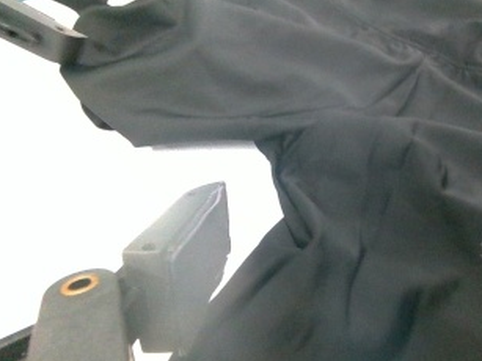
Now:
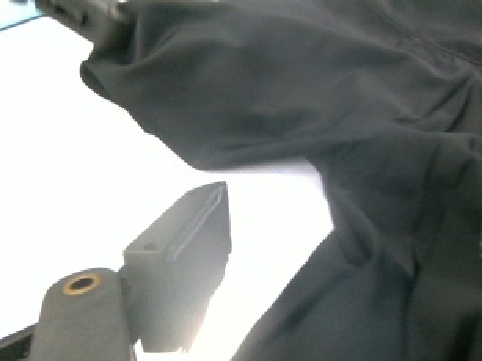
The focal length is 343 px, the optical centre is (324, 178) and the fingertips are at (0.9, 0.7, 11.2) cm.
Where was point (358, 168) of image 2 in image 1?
[305, 154]
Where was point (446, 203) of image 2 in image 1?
[391, 185]
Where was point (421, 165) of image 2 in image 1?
[366, 149]
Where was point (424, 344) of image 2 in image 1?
[367, 319]
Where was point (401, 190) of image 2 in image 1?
[347, 174]
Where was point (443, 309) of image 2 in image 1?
[386, 286]
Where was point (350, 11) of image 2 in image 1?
[309, 4]
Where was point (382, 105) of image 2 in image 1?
[332, 94]
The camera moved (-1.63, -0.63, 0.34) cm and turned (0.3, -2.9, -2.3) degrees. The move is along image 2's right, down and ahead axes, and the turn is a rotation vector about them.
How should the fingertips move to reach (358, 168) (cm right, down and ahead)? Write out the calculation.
Same point in image 1: (305, 154)
Lens distortion: small
With the camera's turn undone = (305, 154) rotated by (-0.3, 2.9, 2.3) degrees = (323, 155)
Parallax in x = 323 - 358 = -35 px
Pixels from centre = 323 - 324 = -1 px
Depth = (focal length × move right - pixels from centre × move ahead) / parallax = (343 × (-1.63) - (-1) × 0.34) / (-35) = (-559.09 - (-0.34)) / (-35) = -558.75 / (-35) = 16.0 cm
Right of the camera = (x - centre x) × depth / focal length = (358 - 324) × 16.0 / 343 = 1.6 cm
Down from the camera = (y - centre y) × depth / focal length = (168 - 178) × 16.0 / 343 = -0.5 cm
From the fingertips = (right, down, depth) - fingertips = (1.6, -0.5, 16.0) - (0.9, 0.7, 11.2) = (0.7, -1.2, 4.8) cm
Between the fingers? no
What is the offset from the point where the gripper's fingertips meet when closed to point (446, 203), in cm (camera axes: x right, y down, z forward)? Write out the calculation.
Same point in image 1: (391, 185)
Lens distortion: small
With the camera's turn undone = (391, 185) rotated by (-0.3, 2.9, 2.3) degrees = (409, 190)
Parallax in x = 409 - 446 = -37 px
Pixels from centre = 409 - 324 = 85 px
Depth = (focal length × move right - pixels from centre × move ahead) / parallax = (343 × (-1.63) - 85 × 0.34) / (-37) = (-559.09 - 28.9) / (-37) = -587.99 / (-37) = 15.9 cm
Right of the camera = (x - centre x) × depth / focal length = (446 - 324) × 15.9 / 343 = 5.7 cm
Down from the camera = (y - centre y) × depth / focal length = (203 - 178) × 15.9 / 343 = 1.2 cm
From the fingertips = (right, down, depth) - fingertips = (5.7, 1.2, 15.9) - (0.9, 0.7, 11.2) = (4.8, 0.5, 4.7) cm
Between the fingers? no
